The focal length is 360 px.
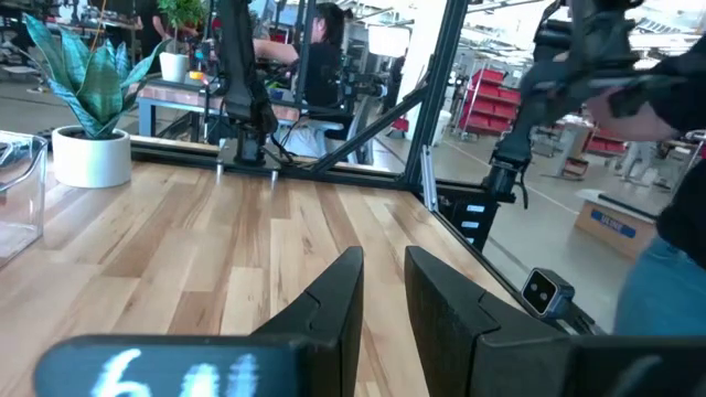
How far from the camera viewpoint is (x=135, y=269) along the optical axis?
0.379 meters

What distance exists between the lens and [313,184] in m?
0.748

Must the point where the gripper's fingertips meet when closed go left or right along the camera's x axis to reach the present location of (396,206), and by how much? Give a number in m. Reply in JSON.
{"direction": "right", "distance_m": 0.072}

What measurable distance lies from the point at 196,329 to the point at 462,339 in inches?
12.32

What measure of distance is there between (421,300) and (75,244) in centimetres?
45.8

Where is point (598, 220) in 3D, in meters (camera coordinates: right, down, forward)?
(2.389, 0.179, 3.483)

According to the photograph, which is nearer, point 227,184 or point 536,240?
point 227,184

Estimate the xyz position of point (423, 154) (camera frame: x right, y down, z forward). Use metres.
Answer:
(0.147, -0.102, 0.778)

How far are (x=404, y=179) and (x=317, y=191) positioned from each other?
0.708 feet

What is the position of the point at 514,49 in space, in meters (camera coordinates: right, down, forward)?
(1.786, -1.715, 3.982)

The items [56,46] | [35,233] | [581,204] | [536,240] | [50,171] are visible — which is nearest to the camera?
[35,233]

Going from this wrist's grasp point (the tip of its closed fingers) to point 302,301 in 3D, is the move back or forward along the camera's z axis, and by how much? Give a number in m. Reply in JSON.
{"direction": "back", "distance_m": 0.039}

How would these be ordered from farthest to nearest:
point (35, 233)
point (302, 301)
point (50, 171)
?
point (50, 171) > point (35, 233) > point (302, 301)

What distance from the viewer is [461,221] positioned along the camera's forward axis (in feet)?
2.897

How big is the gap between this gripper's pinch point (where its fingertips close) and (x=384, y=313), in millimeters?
300

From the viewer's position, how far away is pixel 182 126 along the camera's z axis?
2473 millimetres

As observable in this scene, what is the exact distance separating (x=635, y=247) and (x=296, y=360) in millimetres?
4054

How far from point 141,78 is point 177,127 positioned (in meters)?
2.102

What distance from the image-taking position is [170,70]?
1.892 metres

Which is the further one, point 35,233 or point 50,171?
point 50,171

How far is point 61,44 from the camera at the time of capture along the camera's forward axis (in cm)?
48.7

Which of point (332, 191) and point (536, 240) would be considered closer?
point (332, 191)

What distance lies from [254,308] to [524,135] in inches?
28.13

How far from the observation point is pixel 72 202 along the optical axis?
0.486 meters

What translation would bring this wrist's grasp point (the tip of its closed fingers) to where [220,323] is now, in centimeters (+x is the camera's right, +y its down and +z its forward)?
(-13.6, 9.4, 22.1)

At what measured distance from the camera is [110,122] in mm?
543

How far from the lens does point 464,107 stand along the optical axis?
4.225 m
